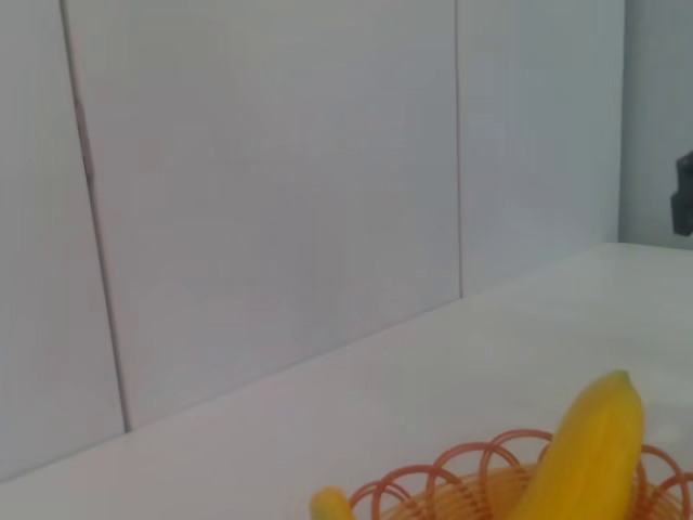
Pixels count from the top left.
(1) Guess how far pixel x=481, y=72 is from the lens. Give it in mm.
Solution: ~678 millimeters
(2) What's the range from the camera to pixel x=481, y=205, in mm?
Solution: ~722 millimeters
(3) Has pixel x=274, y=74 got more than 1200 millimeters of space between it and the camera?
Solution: nope
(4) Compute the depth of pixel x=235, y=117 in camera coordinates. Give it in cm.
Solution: ~48.5 centimeters
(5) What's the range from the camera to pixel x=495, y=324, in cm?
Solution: ~64.4 centimeters
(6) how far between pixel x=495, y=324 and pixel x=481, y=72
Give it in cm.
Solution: ~25.8 centimeters
